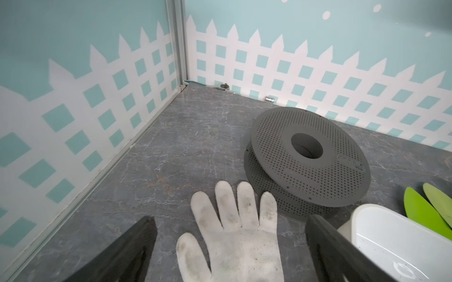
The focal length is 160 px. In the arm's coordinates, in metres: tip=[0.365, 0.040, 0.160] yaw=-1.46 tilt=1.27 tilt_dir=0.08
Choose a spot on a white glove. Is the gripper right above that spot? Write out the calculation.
White glove: pixel (242, 243)
Spot straight below the gripper: (216, 267)
Error right in the picture ≈ 0.034 m
Error up in the picture ≈ 0.025 m
Picture right, in the arm's axes = (cos(yaw), sin(yaw)) = (cos(-1.46), sin(-1.46)) = (0.111, -0.994)
Picture up, in the arm's axes = (-sin(yaw), cos(yaw)) = (0.994, 0.111)
Move = error right · picture right + error up · picture up = 0.034 · (0.111, -0.994) + 0.025 · (0.994, 0.111) = (0.029, -0.031) m
Goal = tip + move = (0.365, 0.040) + (0.029, -0.031) = (0.394, 0.009) m
Length of the move = √(0.029² + (-0.031)²) = 0.042 m
Lined up (within 0.02 m)? 0.042 ≥ 0.02, so no
